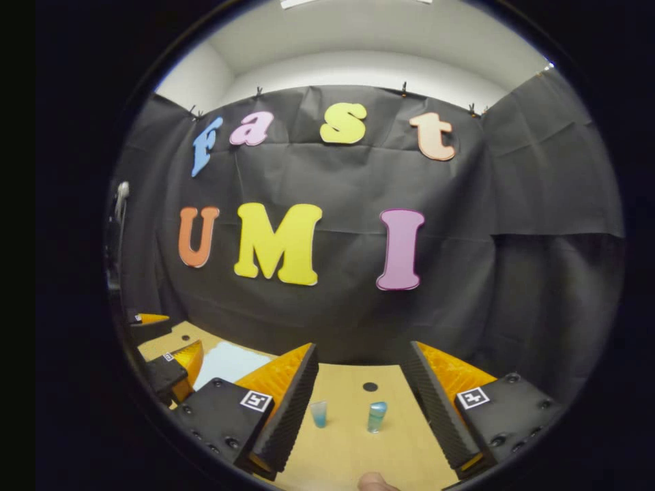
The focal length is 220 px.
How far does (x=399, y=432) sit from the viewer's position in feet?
1.198

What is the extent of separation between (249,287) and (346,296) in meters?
0.385

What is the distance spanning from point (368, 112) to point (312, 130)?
25.4 centimetres

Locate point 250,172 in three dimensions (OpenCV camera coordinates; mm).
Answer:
(-326, -347, 850)

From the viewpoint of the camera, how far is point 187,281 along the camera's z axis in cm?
92.1

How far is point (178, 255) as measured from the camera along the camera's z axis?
927 millimetres

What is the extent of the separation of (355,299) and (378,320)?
12.8cm

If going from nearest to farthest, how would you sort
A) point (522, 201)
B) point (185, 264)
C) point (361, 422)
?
point (361, 422) < point (522, 201) < point (185, 264)

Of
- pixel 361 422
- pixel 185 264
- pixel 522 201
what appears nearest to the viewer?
pixel 361 422

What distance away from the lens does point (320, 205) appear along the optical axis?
79.8 cm

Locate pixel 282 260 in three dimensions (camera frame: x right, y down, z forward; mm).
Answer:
(-166, 60, 818)

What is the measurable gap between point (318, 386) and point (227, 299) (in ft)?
1.762

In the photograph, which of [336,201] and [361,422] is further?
[336,201]

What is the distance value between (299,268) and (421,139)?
29.93 inches

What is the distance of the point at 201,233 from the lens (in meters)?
0.894

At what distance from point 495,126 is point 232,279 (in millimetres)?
1407

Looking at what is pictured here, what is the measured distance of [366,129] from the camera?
794mm

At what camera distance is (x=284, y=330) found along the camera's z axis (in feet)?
2.694

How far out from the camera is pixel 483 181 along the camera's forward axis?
0.751 m

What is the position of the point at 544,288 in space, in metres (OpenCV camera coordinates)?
(0.735, 0.147, 0.484)

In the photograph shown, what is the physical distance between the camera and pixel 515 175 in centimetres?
62.4

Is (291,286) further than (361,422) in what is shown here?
Yes

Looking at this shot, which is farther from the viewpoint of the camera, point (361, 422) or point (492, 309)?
point (492, 309)
